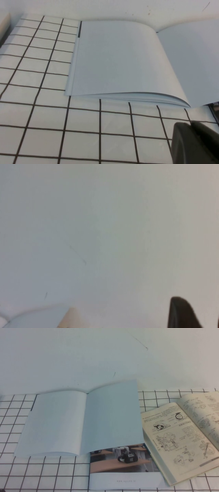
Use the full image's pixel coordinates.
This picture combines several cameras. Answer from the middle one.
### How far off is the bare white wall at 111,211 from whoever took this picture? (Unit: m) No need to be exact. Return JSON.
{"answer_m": 0.54}

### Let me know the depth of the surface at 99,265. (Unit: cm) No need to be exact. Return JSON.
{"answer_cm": 59}

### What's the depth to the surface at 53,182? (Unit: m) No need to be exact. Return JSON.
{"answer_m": 0.54}

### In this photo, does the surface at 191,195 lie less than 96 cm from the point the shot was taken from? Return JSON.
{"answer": true}

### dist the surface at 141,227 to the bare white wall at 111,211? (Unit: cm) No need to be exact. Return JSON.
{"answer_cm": 8}

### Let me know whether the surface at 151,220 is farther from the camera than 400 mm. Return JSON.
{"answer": true}

